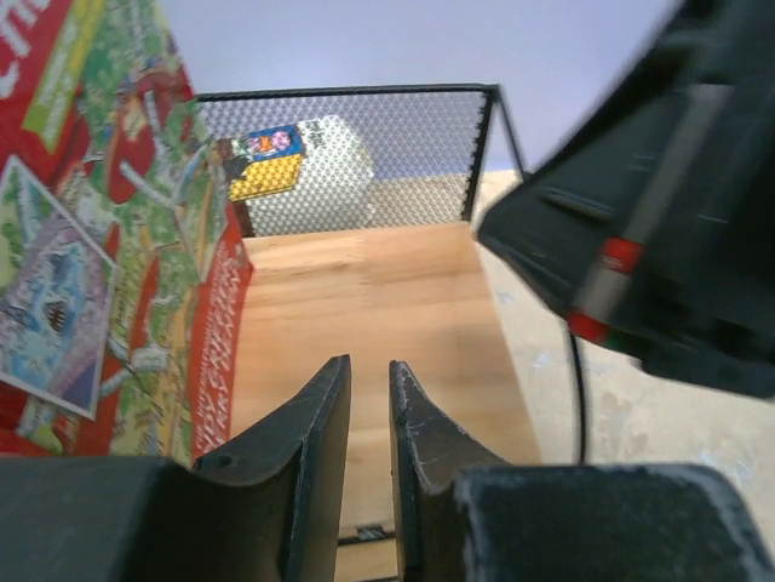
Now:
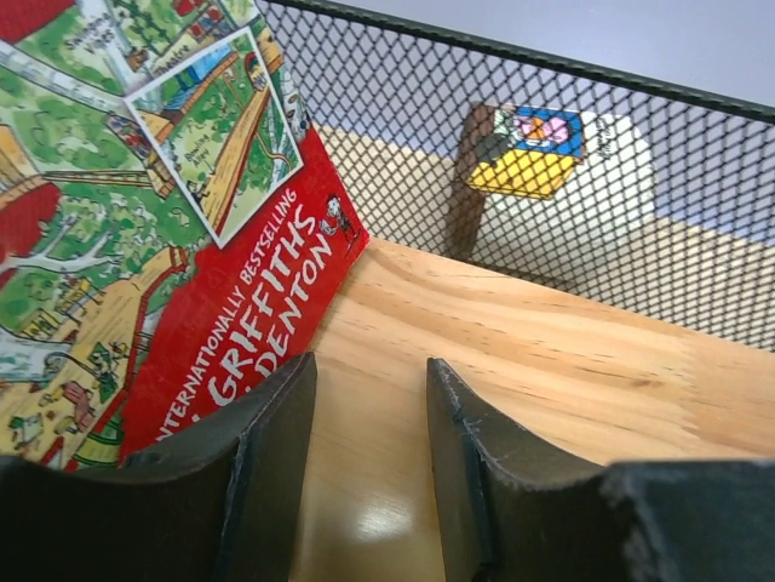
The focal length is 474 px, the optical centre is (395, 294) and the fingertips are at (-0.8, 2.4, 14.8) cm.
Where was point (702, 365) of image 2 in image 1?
[369, 246]
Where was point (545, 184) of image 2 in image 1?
[285, 179]
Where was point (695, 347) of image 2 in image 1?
[364, 238]
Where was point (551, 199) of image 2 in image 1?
[294, 188]
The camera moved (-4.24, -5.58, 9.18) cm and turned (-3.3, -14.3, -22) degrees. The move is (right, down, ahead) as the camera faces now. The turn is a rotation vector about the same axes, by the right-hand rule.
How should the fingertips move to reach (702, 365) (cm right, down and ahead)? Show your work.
Match in image 1: (369, 246)
Lens distortion: small
Without the rotation = (369, 246) rotated by (3.3, 14.3, 22) degrees = (512, 234)
Disparity in x = 512 − 702 = -190 px
Pixels from centre = 512 − 395 = 117 px
Depth = (focal length × move right − pixels from centre × move ahead) ÷ disparity = (474 × (-4.24) − 117 × 9.18) ÷ (-190) = (-2009.76 − 1074.06) ÷ (-190) = -3083.82 ÷ (-190) = 16.2 cm
Right of the camera ≈ 10.7 cm
Down from the camera ≈ 2.4 cm
From the fingertips = (right, down, depth) − fingertips = (10.7, 2.4, 16.2) − (-0.8, 2.4, 14.8) = (11.5, 0.0, 1.4) cm
Is that point where the fingertips would close? no
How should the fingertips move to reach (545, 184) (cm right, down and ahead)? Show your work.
Match in image 1: (285, 179)
Lens distortion: small
Without the rotation = (285, 179) rotated by (3.3, 14.3, 22) degrees = (458, 141)
Disparity in x = 458 − 545 = -87 px
Pixels from centre = 458 − 395 = 63 px
Depth = (focal length × move right − pixels from centre × move ahead) ÷ disparity = (474 × (-4.24) − 63 × 9.18) ÷ (-87) = (-2009.76 − 578.34) ÷ (-87) = -2588.1 ÷ (-87) = 29.7 cm
Right of the camera = (x − centre x) × depth ÷ focal length = (545 − 395) × 29.7 ÷ 474 = 9.4 cm
Down from the camera = (y − centre y) × depth ÷ focal length = (184 − 294) × 29.7 ÷ 474 = -6.9 cm
From the fingertips = (right, down, depth) − fingertips = (9.4, -6.9, 29.7) − (-0.8, 2.4, 14.8) = (10.2, -9.3, 14.9) cm
Is that point where the fingertips would close? no
